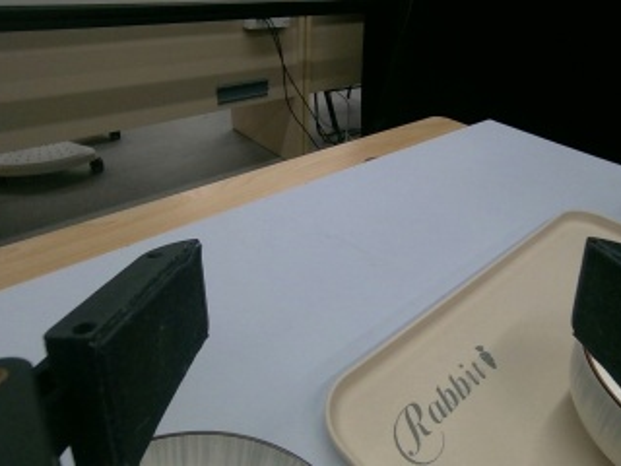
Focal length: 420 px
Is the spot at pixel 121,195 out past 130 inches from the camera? no
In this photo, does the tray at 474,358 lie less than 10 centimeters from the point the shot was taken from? no
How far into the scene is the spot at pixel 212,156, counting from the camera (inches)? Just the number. 73.9
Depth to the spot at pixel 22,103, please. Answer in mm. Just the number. 1136
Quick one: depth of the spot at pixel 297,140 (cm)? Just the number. 178.1
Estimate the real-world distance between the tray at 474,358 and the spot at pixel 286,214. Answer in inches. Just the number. 8.9
